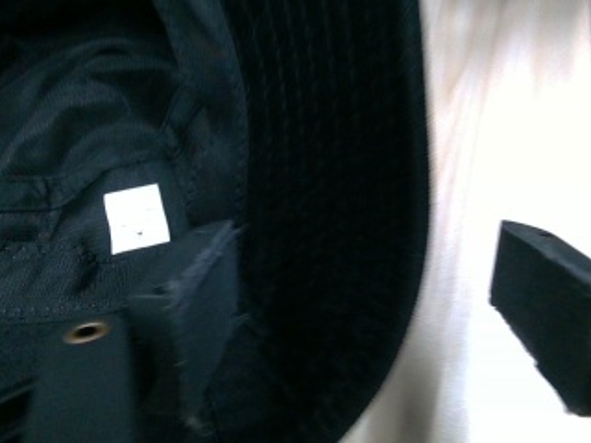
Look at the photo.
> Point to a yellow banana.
not in view
